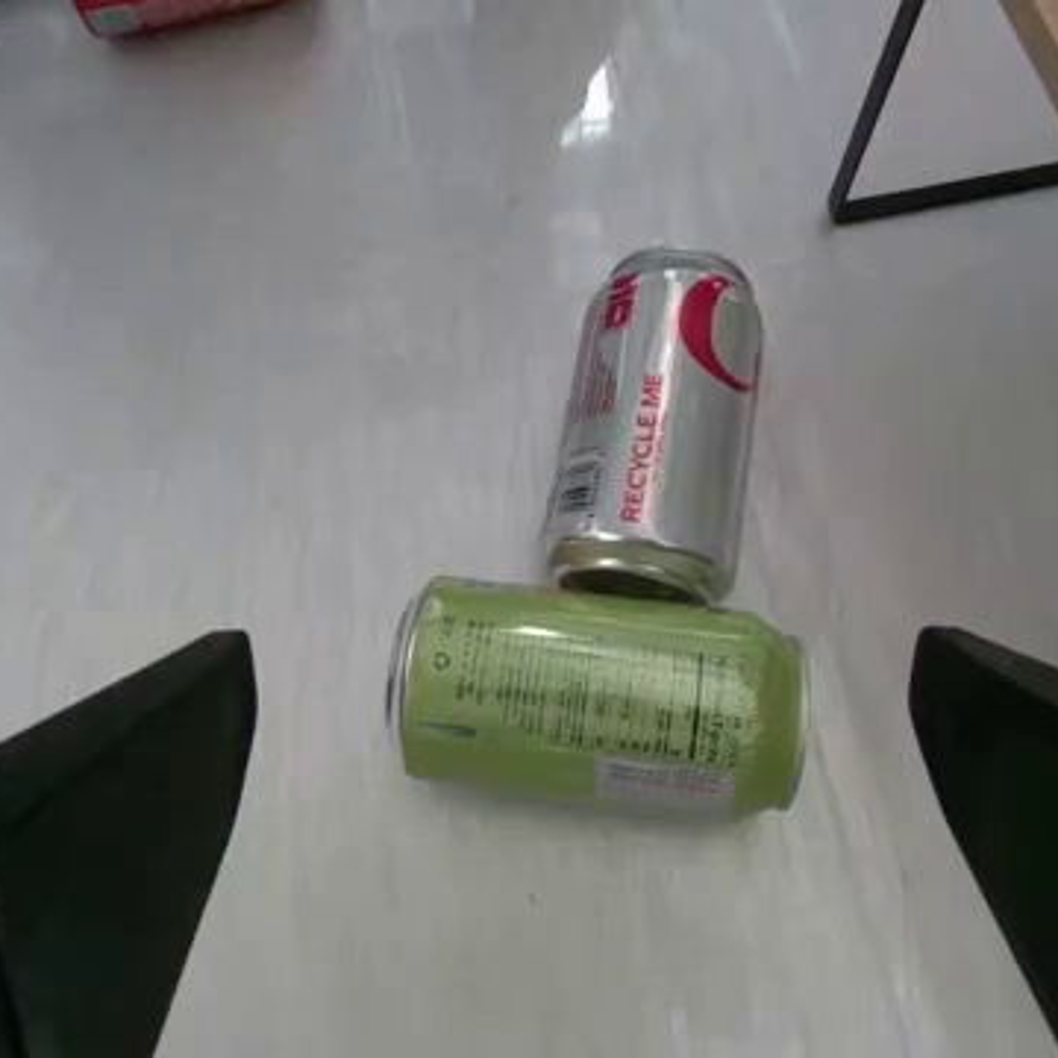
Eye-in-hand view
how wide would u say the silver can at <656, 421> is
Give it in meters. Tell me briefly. In reality, the silver can at <656, 421> is 0.061 meters wide.
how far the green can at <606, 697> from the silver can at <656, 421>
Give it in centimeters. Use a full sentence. A straight line from the green can at <606, 697> to the silver can at <656, 421> would be 9.1 centimeters long.
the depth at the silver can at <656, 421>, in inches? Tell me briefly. The depth of the silver can at <656, 421> is 12.0 inches.
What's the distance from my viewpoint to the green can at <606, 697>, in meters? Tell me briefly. The green can at <606, 697> sits 0.274 meters from the camera.
